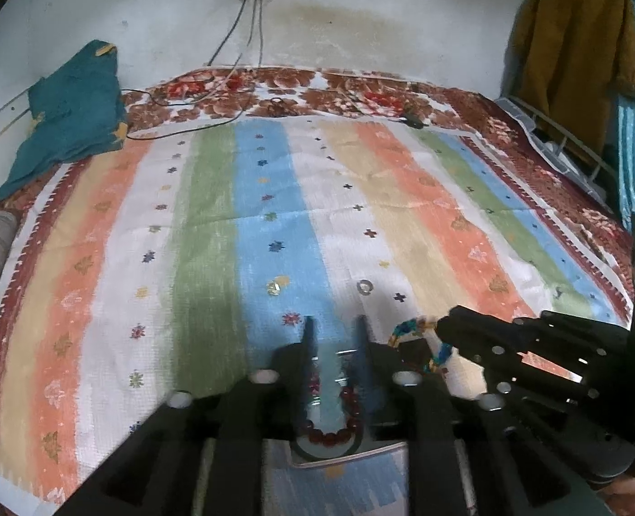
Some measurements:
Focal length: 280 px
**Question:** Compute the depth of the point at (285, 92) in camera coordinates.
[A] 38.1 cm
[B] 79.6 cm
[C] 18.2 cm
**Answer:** [B]

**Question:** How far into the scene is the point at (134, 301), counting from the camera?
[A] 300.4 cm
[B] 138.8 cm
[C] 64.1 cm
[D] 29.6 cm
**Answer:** [D]

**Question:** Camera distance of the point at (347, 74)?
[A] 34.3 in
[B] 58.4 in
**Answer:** [A]

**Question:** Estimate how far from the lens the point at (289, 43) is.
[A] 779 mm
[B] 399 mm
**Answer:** [A]

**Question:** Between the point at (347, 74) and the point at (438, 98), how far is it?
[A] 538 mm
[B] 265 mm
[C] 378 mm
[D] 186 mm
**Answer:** [C]

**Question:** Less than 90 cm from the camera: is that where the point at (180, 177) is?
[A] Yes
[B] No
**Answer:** [A]

